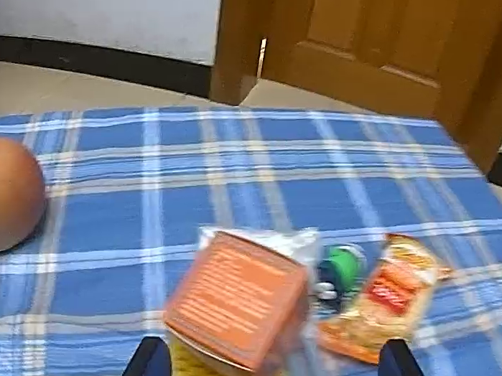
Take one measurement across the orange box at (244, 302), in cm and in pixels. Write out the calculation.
Real span ≈ 5.1 cm
Edge pixels: (207, 362), (276, 253)
Span in pixels = √((276 − 207)² + (362 − 253)²) = 129 px
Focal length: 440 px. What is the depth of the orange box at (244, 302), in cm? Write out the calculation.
Depth = focal length × real span / span in pixels = 440 × 5.1 / 129 = 17.4 cm
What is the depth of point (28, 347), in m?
0.20
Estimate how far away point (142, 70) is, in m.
1.45
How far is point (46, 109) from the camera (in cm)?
133.2
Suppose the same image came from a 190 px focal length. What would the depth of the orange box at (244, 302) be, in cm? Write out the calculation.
Depth = focal length × real span / span in pixels = 190 × 5.1 / 129 = 7.5 cm
